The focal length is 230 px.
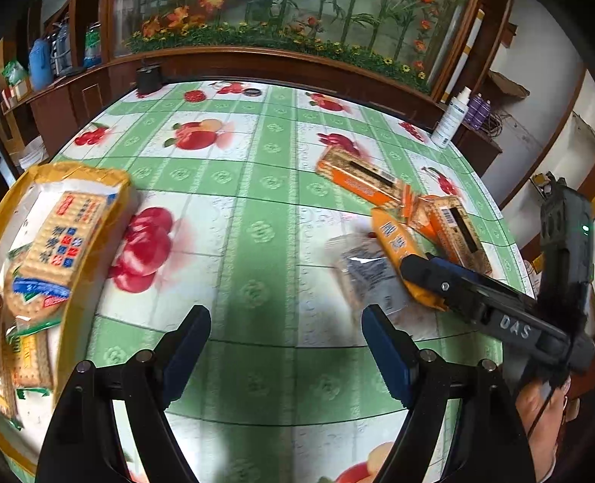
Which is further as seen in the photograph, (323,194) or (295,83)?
(295,83)

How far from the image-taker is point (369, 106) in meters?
0.47

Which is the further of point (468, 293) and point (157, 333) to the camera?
point (157, 333)

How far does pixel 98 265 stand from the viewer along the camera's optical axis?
127 mm

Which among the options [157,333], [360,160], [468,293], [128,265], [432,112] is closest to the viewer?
[468,293]

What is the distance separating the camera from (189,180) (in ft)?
0.72

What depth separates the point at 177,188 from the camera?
21.2 cm

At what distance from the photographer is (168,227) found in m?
0.18

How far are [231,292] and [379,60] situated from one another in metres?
1.30

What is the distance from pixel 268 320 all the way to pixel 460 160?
1.815 feet

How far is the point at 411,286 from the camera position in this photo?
0.16 meters

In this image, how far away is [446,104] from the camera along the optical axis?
39.86 inches

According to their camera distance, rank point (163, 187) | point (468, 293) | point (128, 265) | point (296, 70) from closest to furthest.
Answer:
1. point (468, 293)
2. point (128, 265)
3. point (163, 187)
4. point (296, 70)

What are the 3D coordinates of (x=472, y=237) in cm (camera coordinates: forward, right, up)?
(21.6, 20.3, 0.5)

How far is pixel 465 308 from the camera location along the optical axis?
10.2cm

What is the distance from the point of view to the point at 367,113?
1.436ft

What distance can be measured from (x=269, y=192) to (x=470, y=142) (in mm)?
1401

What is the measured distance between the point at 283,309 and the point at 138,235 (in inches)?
5.58

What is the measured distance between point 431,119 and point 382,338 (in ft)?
4.78

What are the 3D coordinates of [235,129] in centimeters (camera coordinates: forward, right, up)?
(29.2, -8.4, 15.7)

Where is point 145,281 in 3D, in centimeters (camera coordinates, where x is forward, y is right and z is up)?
(15.3, -11.8, -3.1)

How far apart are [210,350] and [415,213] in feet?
0.81

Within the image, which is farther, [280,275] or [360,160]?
[360,160]
